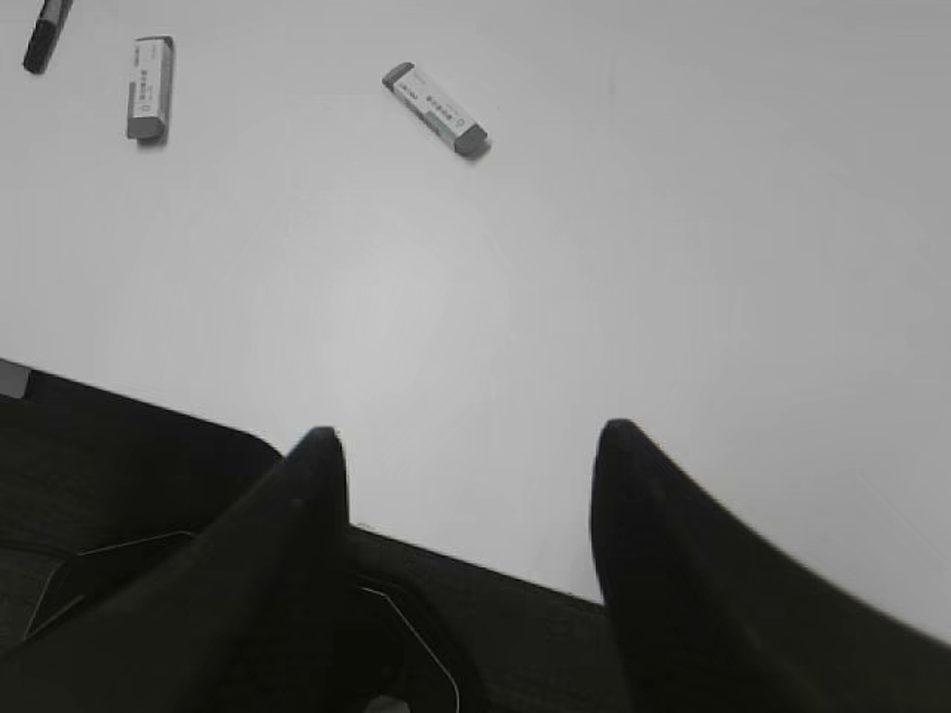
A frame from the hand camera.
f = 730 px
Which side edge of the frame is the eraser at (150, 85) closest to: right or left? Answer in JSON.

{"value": "left"}

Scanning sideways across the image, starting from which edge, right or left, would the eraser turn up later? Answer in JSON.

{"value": "right"}

